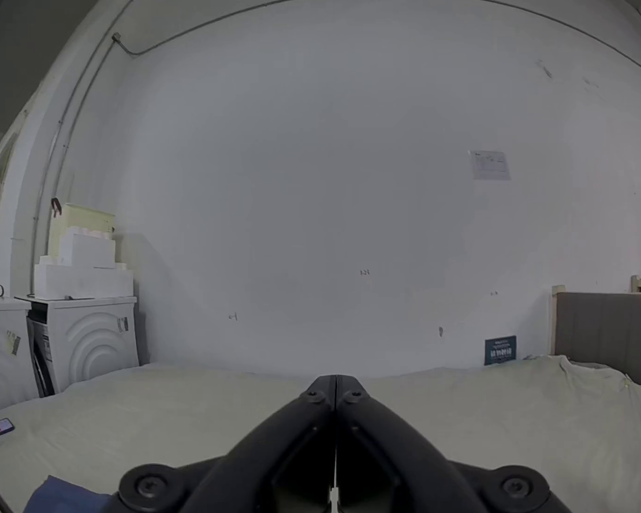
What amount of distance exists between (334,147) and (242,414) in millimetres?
1204

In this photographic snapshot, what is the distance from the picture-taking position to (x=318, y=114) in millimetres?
1278

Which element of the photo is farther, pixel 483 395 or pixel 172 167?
pixel 172 167

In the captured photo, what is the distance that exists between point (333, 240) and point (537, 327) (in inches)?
43.96

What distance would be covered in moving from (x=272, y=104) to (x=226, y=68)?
1.889ft

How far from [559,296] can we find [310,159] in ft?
4.519

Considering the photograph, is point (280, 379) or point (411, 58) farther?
point (411, 58)

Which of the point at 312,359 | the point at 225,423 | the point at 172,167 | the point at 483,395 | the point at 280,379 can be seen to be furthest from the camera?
the point at 172,167

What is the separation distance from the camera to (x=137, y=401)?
679 mm

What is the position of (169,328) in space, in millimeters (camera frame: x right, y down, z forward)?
(-857, 400, 1304)

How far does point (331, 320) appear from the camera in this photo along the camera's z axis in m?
1.160

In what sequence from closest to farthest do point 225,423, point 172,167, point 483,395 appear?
point 225,423
point 483,395
point 172,167

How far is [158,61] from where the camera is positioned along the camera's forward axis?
1.615 metres

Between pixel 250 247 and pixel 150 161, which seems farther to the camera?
pixel 150 161

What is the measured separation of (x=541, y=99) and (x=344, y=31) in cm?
134.3

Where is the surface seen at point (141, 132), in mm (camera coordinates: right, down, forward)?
(-1322, -914, 1519)

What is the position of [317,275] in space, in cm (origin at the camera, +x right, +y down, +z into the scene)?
(-1.4, 8.4, 119.4)

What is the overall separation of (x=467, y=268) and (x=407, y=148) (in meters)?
0.641

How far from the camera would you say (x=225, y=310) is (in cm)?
125.3

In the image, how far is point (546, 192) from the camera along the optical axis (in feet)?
3.383

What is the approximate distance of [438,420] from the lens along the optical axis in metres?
0.595

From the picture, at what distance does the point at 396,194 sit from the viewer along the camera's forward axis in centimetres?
117.0

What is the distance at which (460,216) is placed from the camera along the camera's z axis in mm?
1109
